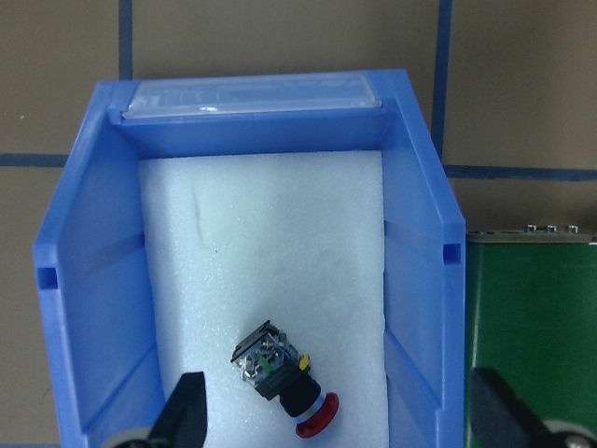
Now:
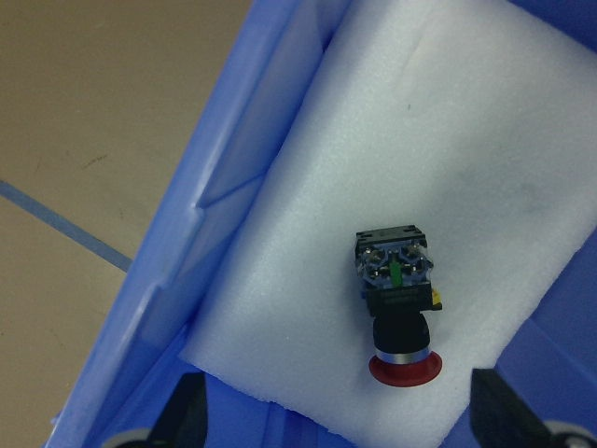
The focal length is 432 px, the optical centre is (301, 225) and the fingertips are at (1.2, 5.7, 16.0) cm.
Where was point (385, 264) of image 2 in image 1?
[256, 364]
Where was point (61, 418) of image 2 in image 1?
out of view
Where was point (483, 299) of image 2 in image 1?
[346, 337]
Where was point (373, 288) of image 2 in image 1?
[258, 383]
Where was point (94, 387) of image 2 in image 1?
out of view
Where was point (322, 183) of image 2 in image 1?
[194, 328]
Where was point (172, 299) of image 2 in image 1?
out of view
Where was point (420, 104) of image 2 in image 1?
[222, 245]
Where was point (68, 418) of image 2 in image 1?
out of view
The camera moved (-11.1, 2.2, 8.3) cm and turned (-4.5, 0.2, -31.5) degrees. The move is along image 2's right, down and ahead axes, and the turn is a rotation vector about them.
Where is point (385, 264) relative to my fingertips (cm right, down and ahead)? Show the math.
In image 1: (256, 364)
Lens distortion: small
Corrected for the turn = (256, 364) rotated by (4.5, -0.2, 31.5) degrees = (200, 286)
Disparity in x = 200 - 385 = -185 px
Pixels from centre = 200 - 301 = -101 px
Depth = (focal length * move right - pixels from centre * move ahead) / disparity = (432 * (-11.1) - (-101) * 8.3) / (-185) = (-4795.2 - (-838.3)) / (-185) = -3956.9 / (-185) = 21.4 cm
Right of the camera = (x - centre x) * depth / focal length = (385 - 301) * 21.4 / 432 = 4.2 cm
Down from the camera = (y - centre y) * depth / focal length = (264 - 225) * 21.4 / 432 = 1.9 cm
From the fingertips = (right, down, depth) - fingertips = (4.2, 1.9, 21.4) - (1.2, 5.7, 16.0) = (3.0, -3.8, 5.4) cm
Between the fingers? no
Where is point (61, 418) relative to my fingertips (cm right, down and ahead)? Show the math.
In image 1: out of view, so can't triangulate
Estimated depth: about 15.3 cm
Right of the camera = (x - centre x) * depth / focal length = (61 - 301) * 15.3 / 432 = -8.5 cm
Down from the camera = (y - centre y) * depth / focal length = (418 - 225) * 15.3 / 432 = 6.8 cm
From the fingertips = (right, down, depth) - fingertips = (-8.5, 6.8, 15.3) - (1.2, 5.7, 16.0) = (-9.7, 1.1, -0.7) cm
Between the fingers? no
